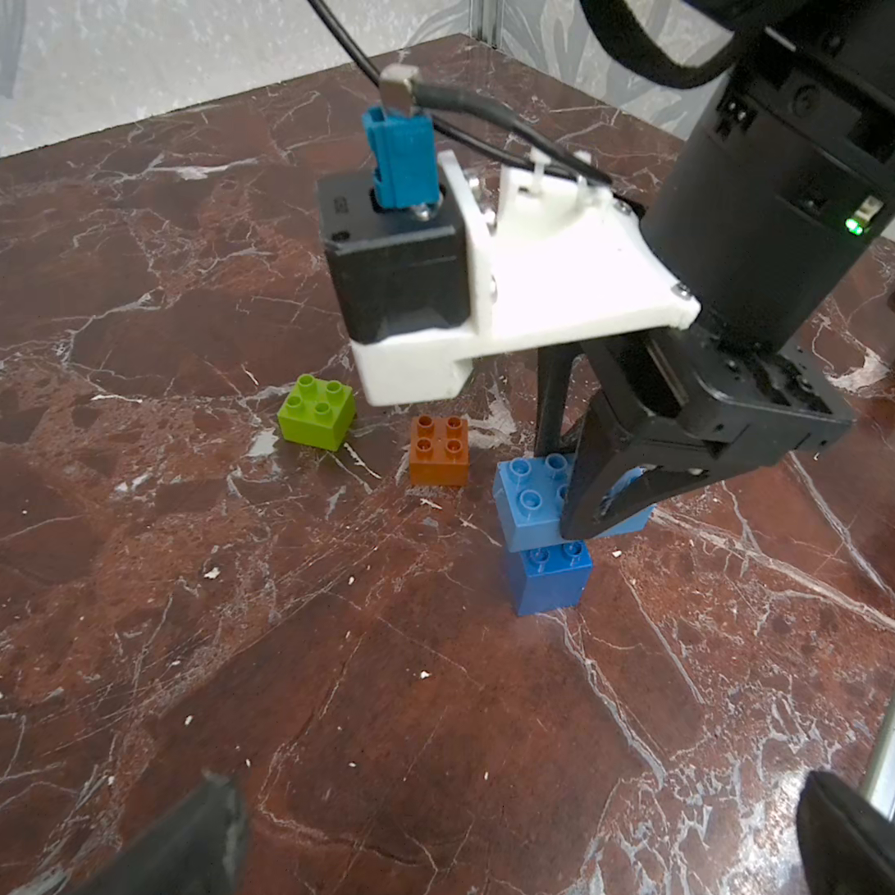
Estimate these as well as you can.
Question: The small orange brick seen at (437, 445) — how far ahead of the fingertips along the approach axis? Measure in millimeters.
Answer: 221

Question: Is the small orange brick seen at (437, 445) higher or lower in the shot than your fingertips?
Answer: higher

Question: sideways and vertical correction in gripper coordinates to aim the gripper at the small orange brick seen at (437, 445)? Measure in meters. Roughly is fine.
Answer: left: 0.05, then down: 0.03

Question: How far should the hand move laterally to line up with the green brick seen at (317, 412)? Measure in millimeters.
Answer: left: 111

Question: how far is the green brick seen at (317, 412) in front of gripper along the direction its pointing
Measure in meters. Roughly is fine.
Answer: 0.23

